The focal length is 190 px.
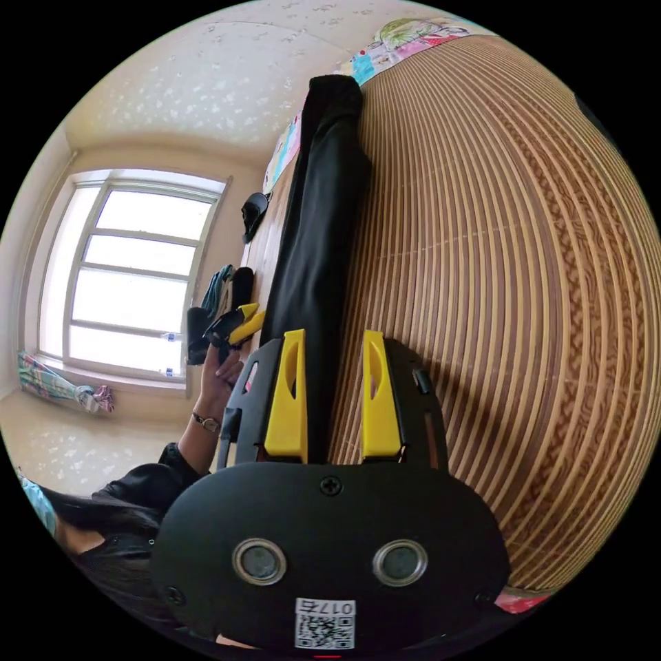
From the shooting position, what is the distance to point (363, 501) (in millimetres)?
39

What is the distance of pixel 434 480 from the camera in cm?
4.2

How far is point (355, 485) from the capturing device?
43mm

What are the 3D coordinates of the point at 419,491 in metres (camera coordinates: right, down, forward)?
(0.025, 0.044, 0.040)

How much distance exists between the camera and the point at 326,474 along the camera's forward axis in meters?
0.046

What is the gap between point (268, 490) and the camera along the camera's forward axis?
1.63 inches

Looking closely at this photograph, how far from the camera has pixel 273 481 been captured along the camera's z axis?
44mm

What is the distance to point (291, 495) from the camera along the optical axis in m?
0.041

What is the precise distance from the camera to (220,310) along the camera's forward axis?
652 mm

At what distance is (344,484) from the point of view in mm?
44
